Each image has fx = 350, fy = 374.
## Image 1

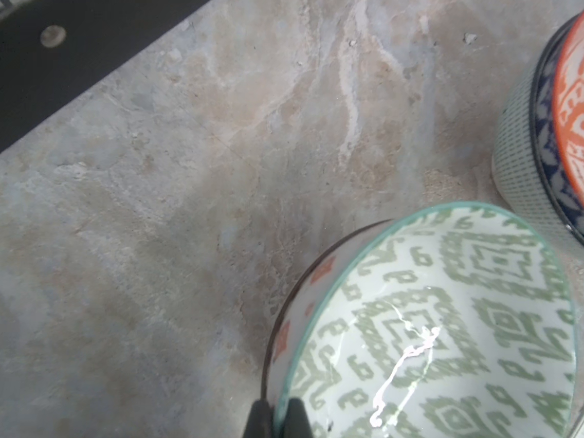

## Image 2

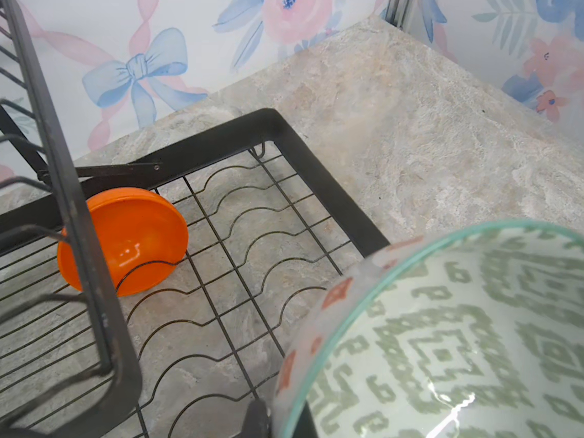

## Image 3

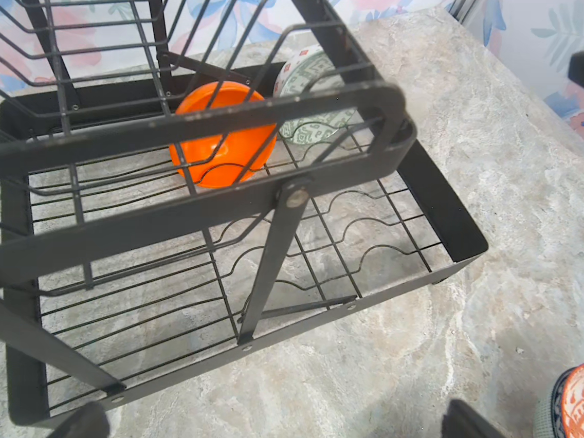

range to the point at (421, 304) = 15.1 inches
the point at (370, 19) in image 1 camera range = 7.9 inches
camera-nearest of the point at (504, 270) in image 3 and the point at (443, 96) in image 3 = the point at (504, 270) in image 3
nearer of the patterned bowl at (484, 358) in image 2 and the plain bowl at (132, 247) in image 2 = the patterned bowl
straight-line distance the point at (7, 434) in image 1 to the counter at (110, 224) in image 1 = 3.8 inches
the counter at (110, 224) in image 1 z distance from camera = 6.4 inches
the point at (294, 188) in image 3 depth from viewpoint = 4.5 inches
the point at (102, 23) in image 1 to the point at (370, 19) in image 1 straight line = 5.7 inches
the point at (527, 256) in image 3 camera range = 17.6 inches
